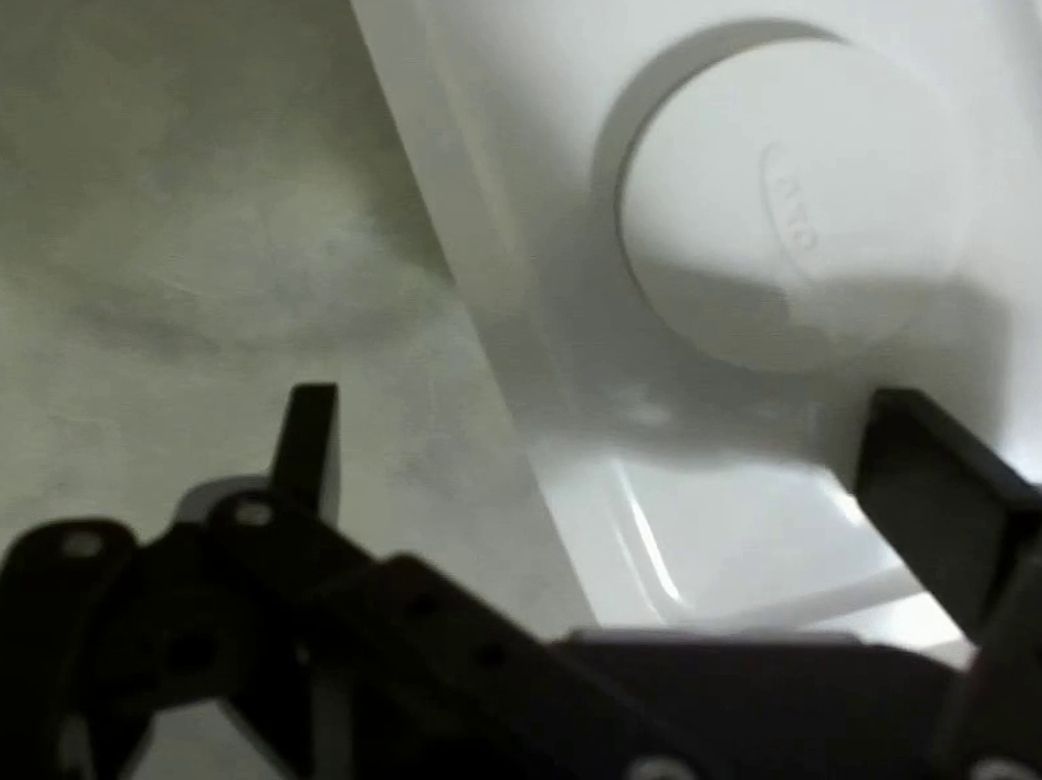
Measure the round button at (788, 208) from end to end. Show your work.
Physical size ≈ 5.3 cm
Edge pixels: (639, 283), (953, 126)
Apparent size = √((953 - 639)² + (283 - 126)²) = 351 px
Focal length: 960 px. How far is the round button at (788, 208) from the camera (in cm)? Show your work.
Depth = focal length · physical size / apparent size = 960 · 5.3 / 351 = 14.5 cm
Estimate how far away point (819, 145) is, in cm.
14.9
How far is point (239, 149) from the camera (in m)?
0.33
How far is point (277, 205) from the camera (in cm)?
33.4
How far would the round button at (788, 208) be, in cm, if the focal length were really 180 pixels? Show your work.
Depth = focal length · physical size / apparent size = 180 · 5.3 / 351 = 2.7 cm
